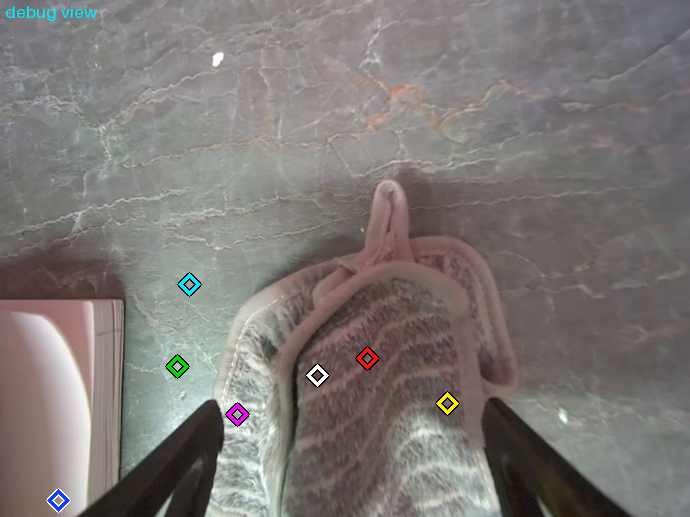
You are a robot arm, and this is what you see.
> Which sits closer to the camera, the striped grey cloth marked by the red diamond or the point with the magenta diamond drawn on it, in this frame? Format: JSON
{"estimate": "striped grey cloth marked by the red diamond"}
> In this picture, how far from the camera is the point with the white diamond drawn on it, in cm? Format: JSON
{"estimate_cm": 10.9}
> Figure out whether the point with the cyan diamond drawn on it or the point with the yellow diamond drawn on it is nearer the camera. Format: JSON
{"estimate": "point with the yellow diamond drawn on it"}
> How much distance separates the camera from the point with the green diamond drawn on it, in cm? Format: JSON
{"estimate_cm": 14.5}
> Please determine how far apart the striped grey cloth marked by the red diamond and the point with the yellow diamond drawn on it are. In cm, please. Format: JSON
{"estimate_cm": 3.4}
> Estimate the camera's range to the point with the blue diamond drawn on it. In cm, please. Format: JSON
{"estimate_cm": 14.1}
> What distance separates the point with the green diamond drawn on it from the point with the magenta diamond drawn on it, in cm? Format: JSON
{"estimate_cm": 3.7}
